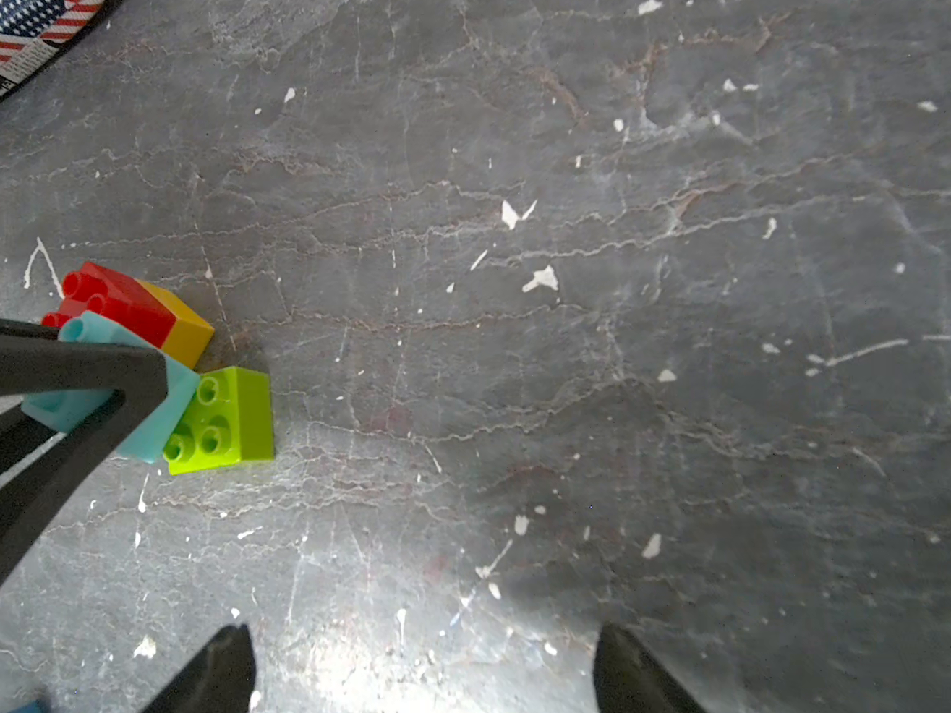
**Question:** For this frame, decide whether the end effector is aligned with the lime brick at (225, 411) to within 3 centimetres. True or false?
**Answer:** False.

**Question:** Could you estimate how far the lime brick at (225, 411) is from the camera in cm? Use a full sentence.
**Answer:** Looking through the camera, the lime brick at (225, 411) is about 16.5 centimetres away.

